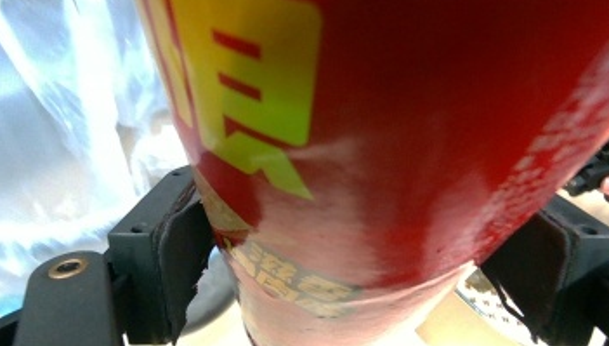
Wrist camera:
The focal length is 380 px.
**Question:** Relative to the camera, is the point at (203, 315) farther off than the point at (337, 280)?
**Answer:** Yes.

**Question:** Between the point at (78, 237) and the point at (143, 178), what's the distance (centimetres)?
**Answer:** 21.2 centimetres.

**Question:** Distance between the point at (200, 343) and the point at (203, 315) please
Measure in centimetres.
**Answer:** 2.9 centimetres.

